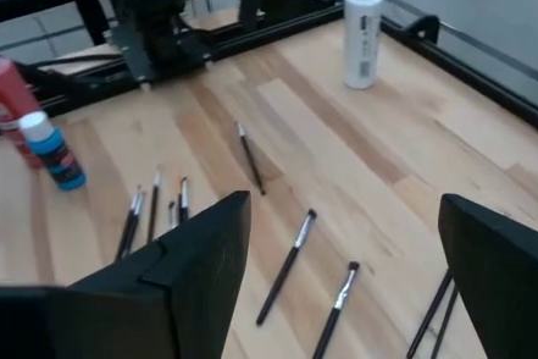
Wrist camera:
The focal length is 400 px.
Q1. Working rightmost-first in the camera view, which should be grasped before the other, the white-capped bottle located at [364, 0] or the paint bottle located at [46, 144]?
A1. The white-capped bottle.

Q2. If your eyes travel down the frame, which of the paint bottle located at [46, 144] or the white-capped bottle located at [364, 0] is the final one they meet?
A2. The paint bottle.

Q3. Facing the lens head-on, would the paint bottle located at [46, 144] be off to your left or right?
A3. Right.

